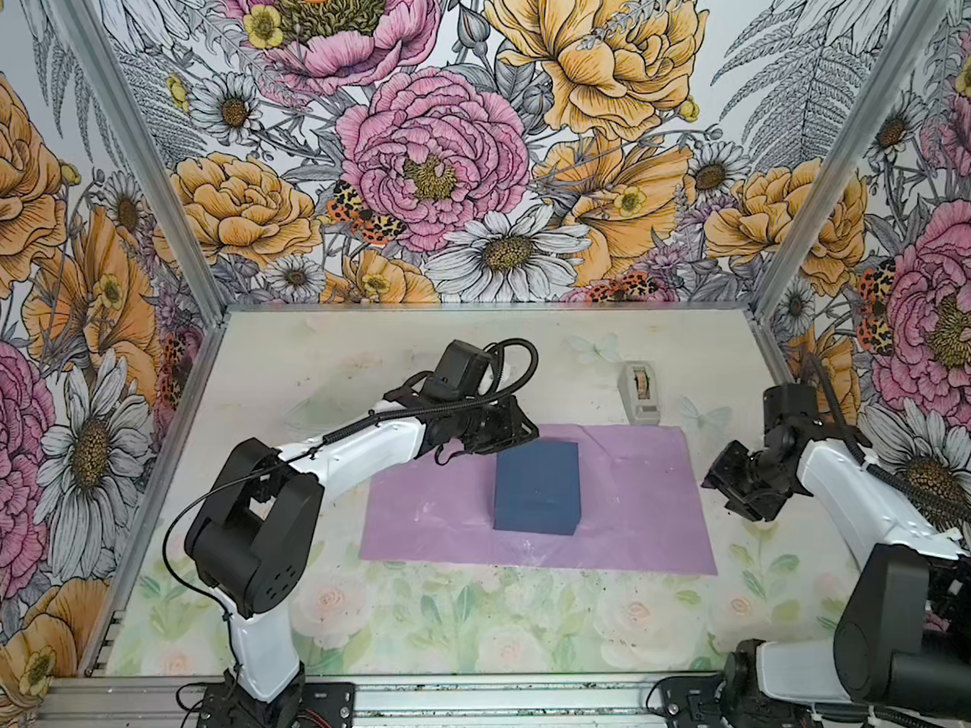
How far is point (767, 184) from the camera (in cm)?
106.9
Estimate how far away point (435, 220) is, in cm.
112.6
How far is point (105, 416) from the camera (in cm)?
90.4
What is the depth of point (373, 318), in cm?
123.1
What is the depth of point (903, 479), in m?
0.89
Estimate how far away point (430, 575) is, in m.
0.87
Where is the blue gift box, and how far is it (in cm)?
(538, 488), 88.9 cm
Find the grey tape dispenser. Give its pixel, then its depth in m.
(637, 379), 1.060 m
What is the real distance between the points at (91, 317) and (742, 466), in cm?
97.1
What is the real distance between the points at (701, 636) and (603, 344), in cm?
57.5
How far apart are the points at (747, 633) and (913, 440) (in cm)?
38.8
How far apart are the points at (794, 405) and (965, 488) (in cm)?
30.0
